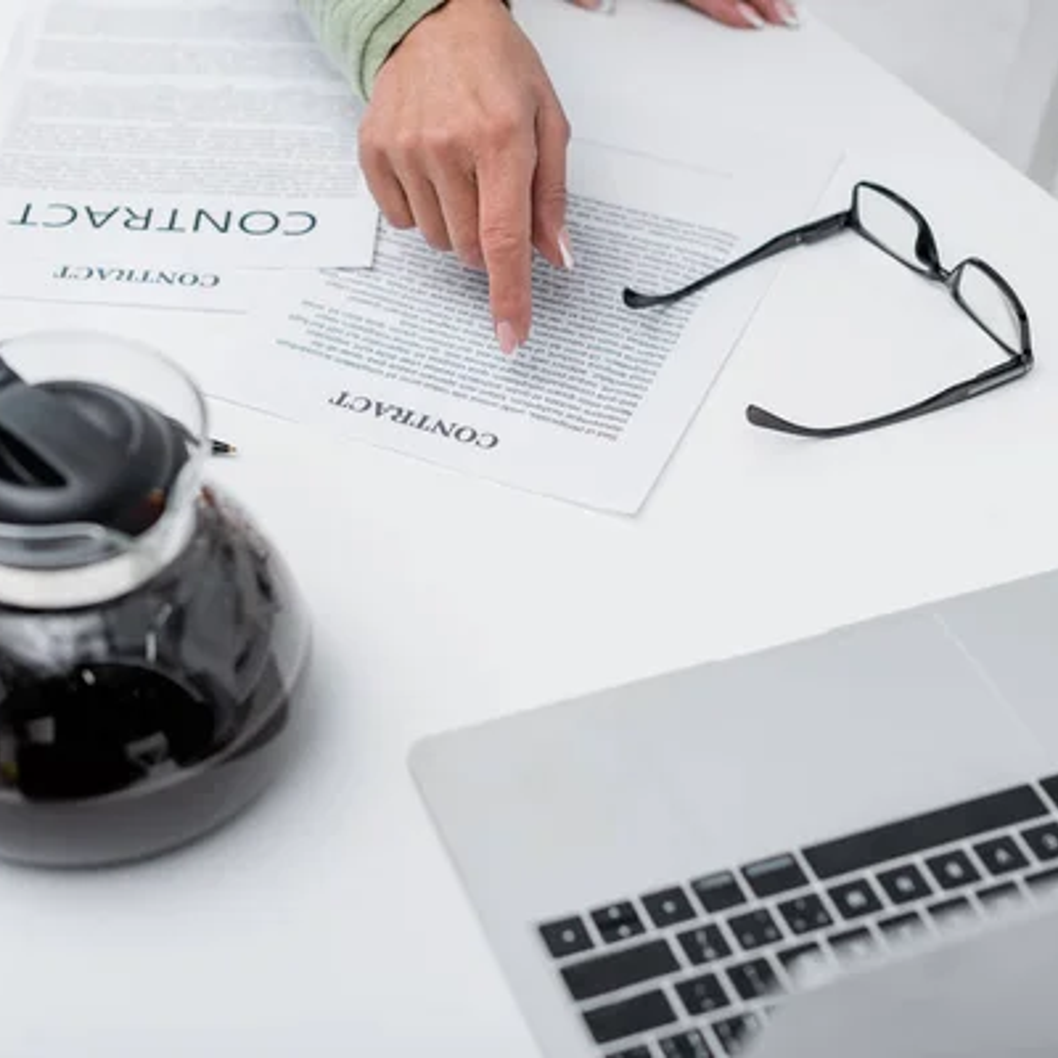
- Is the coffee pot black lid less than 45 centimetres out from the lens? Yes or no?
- No
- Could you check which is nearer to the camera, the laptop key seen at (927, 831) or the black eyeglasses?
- The laptop key
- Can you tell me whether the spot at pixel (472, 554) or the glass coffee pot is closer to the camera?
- The glass coffee pot
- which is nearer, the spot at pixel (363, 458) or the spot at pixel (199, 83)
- The spot at pixel (363, 458)
